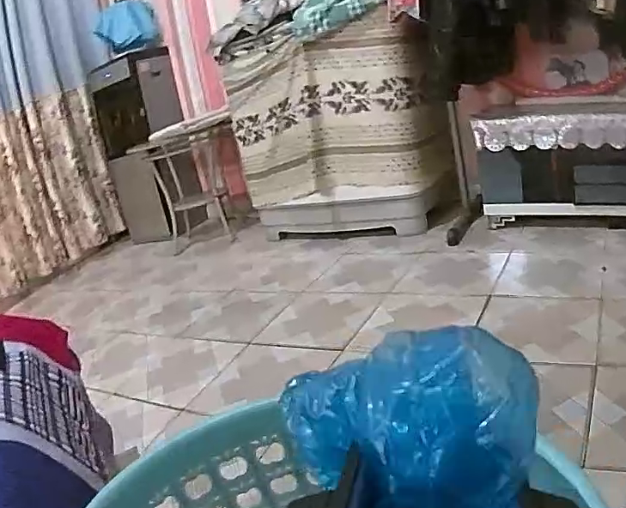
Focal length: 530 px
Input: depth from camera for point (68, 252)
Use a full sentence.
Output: The distance between the lens and point (68, 252) is 9.1 feet.
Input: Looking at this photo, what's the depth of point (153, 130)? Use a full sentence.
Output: Relative to the camera, point (153, 130) sits at a depth of 8.8 feet.
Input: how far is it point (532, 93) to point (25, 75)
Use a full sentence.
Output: Point (25, 75) lies at a distance from point (532, 93) of about 8.3 feet.
